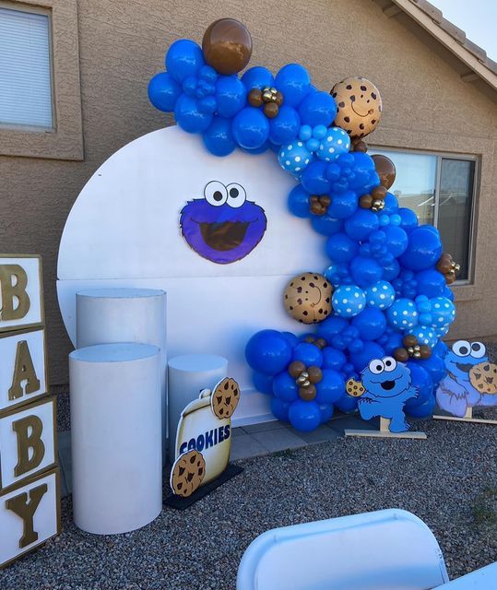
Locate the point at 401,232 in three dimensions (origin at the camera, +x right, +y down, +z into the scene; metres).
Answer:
(1.31, -0.53, 3.96)

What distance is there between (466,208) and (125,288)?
215 inches

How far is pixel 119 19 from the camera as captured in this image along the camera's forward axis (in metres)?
4.38

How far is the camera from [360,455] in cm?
352

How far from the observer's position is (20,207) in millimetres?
4176

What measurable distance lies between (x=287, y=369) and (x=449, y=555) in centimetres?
169

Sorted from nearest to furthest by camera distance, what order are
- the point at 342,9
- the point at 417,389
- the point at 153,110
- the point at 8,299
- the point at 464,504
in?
the point at 8,299 → the point at 464,504 → the point at 417,389 → the point at 153,110 → the point at 342,9

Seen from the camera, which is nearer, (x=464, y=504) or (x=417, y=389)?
(x=464, y=504)

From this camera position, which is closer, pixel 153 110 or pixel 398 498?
pixel 398 498

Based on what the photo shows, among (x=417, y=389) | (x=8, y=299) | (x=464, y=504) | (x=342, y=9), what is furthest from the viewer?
(x=342, y=9)

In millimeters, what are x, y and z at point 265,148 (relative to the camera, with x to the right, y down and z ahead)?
(139, -1226, 3887)

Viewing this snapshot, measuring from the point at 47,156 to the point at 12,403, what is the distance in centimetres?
271

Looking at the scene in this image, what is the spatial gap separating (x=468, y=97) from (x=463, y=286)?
268cm

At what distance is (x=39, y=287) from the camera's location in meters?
2.35

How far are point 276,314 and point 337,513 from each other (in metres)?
1.82

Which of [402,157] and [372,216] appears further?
[402,157]

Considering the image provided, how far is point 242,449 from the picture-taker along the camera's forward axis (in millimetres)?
3561

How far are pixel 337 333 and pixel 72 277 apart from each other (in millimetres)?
2186

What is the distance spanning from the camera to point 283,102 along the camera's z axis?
362 cm

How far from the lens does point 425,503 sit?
115 inches

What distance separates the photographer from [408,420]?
422cm

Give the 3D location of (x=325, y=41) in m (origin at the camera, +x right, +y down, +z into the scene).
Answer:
(0.90, -3.00, 5.47)

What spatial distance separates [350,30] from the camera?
562cm
